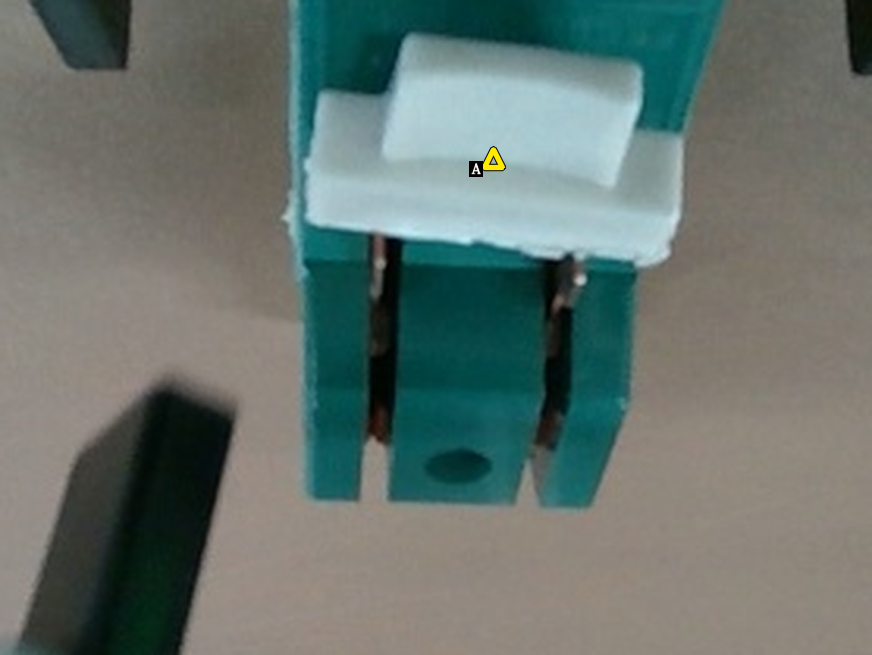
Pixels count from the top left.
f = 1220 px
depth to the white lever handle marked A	121 mm
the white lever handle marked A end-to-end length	37 mm
